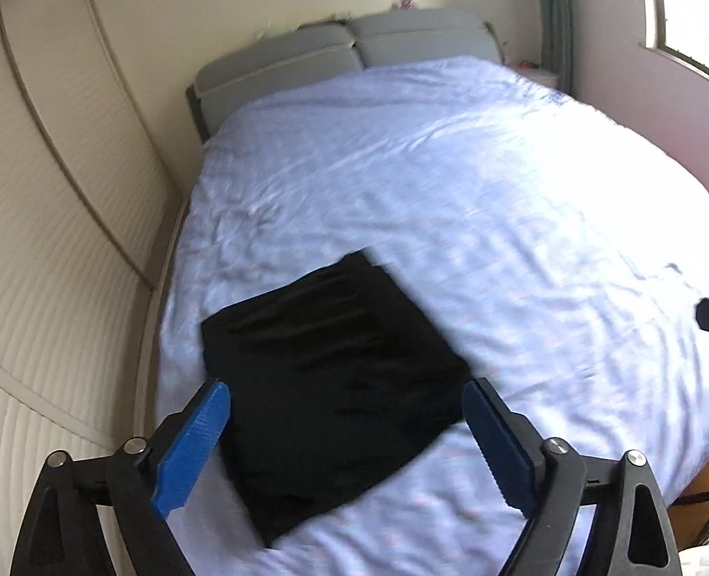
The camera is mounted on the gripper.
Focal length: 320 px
In the real scene, the spot at pixel (229,128) and the spot at pixel (244,397) are separated by 138.1 centimeters, point to point.
Weighing the spot at pixel (290,383) against the spot at pixel (229,128) for camera distance, the nearer is the spot at pixel (290,383).
The spot at pixel (244,397) lies at roughly 33.4 centimeters from the camera.
As far as I can tell, the spot at pixel (372,450) is 28.7 centimeters from the camera.
The z-distance from the camera to the spot at pixel (419,517) is 30.2 centimeters.
The estimated depth of the spot at pixel (393,66) from the camera is 132.3 centimeters.
In this image, the depth of the spot at pixel (381,88) is roughly 118.3 centimeters.
